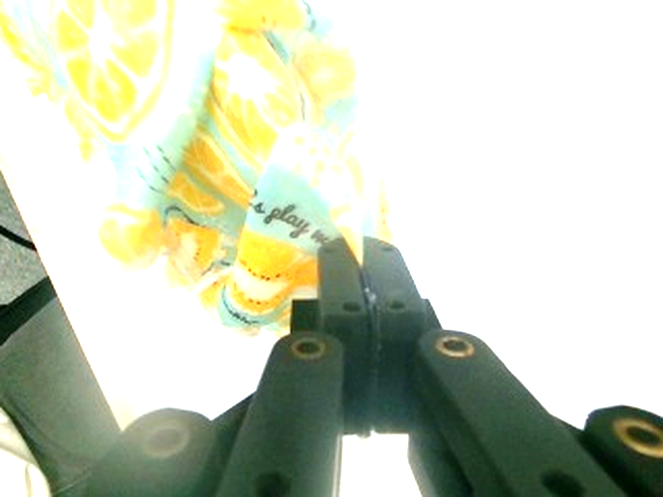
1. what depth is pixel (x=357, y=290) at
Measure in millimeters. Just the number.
88
